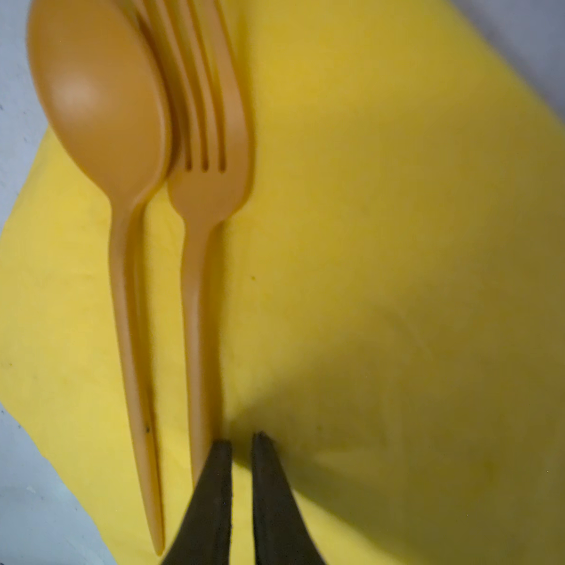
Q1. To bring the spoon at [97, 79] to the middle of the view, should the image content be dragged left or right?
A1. Right.

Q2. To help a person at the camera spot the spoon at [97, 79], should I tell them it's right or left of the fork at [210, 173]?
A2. Left.

